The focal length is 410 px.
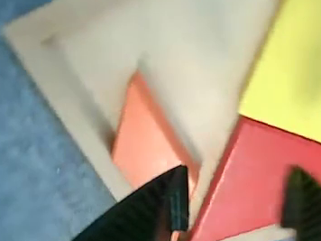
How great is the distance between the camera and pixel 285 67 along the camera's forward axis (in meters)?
0.13

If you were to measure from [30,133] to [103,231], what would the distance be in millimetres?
86

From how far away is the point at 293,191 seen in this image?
0.342ft

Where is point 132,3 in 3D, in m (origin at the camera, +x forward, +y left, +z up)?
(0.136, 0.009, 0.039)

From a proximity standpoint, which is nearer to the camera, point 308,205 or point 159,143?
point 308,205

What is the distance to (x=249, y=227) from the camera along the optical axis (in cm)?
16.3

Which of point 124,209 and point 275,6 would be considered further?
point 275,6

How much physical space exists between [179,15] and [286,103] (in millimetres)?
46

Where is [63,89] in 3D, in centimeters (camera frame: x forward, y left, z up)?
(15.2, 3.4, 1.1)

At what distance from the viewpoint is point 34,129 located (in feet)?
0.56

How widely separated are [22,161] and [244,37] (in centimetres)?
10.6

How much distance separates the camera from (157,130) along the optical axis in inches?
5.85

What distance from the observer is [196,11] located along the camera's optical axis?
13.3cm

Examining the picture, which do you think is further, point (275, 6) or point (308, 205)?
point (275, 6)

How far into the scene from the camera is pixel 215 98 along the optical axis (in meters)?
0.15

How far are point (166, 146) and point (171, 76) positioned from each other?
0.03m

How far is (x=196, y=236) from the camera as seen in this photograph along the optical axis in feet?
0.56
